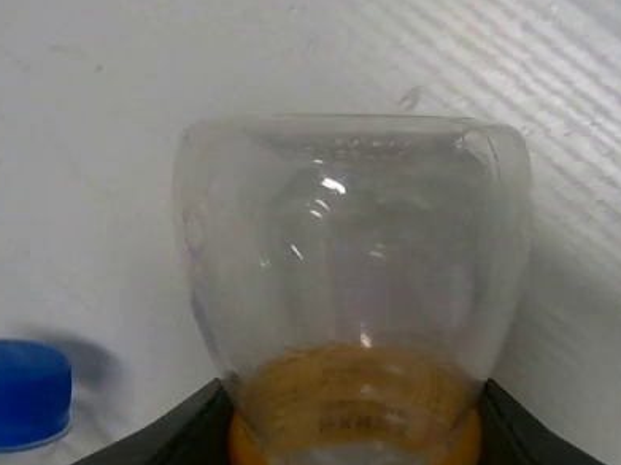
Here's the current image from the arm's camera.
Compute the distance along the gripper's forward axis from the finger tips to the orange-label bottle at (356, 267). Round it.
3 cm
